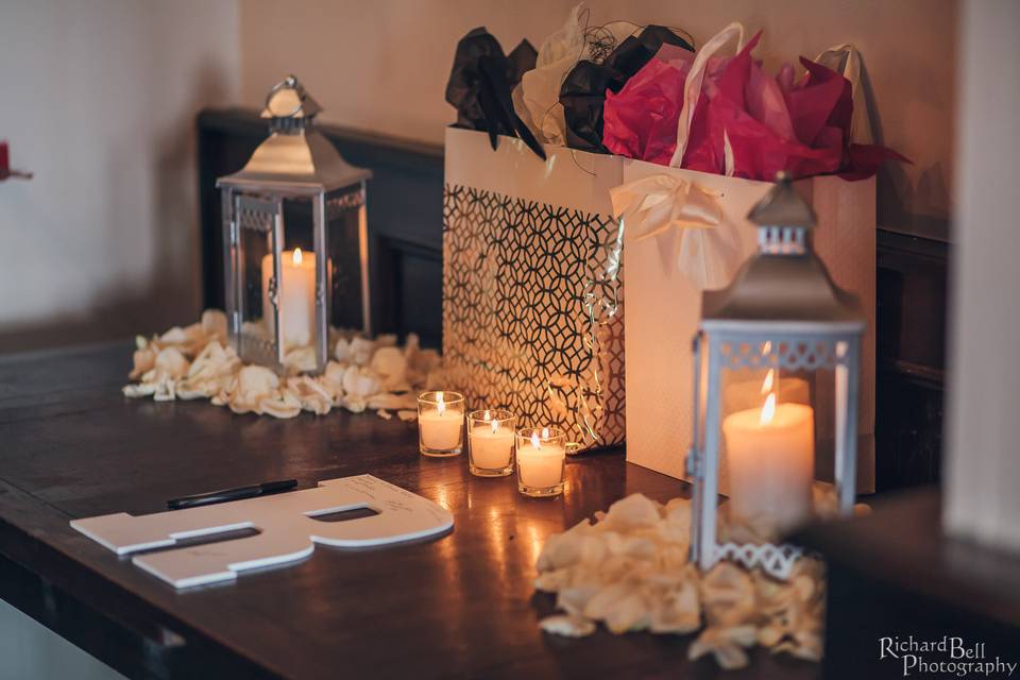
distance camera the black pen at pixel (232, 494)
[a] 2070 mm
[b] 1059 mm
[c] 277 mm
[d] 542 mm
a
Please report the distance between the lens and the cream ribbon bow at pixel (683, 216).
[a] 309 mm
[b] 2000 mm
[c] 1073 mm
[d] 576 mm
b
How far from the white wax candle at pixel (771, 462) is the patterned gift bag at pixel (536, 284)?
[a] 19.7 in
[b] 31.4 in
a
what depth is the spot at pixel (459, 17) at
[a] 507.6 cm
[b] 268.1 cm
b
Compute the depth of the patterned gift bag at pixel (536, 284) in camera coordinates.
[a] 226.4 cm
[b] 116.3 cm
a
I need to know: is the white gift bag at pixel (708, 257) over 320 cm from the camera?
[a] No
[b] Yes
a
